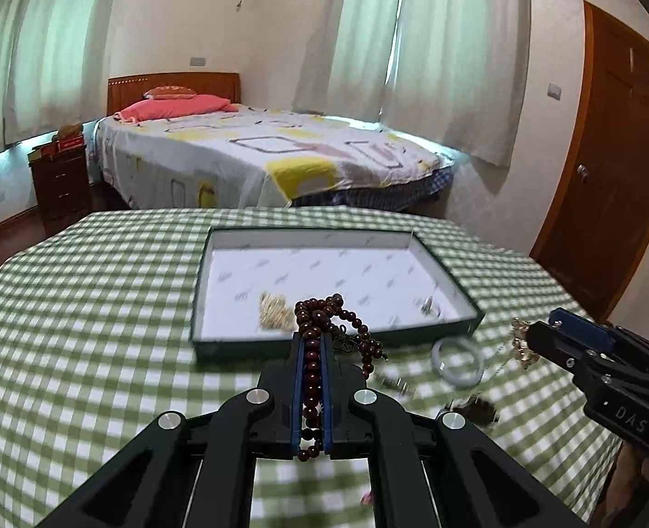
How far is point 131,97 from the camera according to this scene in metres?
1.586

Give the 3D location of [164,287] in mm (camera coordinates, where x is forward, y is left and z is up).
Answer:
(308, 197, -28)

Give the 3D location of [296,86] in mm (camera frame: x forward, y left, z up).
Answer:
(2058, 226, 1515)

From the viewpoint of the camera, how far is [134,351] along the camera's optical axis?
223 millimetres

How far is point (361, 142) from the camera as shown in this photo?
1.166 m

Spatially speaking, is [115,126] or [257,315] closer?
[257,315]

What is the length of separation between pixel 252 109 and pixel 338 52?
3.432 ft

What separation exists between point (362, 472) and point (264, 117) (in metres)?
1.854

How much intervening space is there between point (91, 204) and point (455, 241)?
2218 millimetres

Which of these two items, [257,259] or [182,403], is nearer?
[182,403]

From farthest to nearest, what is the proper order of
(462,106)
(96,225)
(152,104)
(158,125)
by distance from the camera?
1. (152,104)
2. (462,106)
3. (158,125)
4. (96,225)

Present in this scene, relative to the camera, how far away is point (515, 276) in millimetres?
484

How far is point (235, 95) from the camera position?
2.402 meters

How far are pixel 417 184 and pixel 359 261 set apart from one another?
0.994 m

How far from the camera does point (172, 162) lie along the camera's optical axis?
2.516 feet

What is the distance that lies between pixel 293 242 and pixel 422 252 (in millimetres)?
205

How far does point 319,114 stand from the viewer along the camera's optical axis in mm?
1936

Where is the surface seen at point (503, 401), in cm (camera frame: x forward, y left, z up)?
(23.7, -19.8, -14.8)

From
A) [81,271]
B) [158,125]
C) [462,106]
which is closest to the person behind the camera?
[81,271]

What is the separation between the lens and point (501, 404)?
0.766 ft

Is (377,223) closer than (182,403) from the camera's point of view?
No

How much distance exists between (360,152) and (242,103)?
2143 mm

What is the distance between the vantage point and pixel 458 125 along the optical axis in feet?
4.593
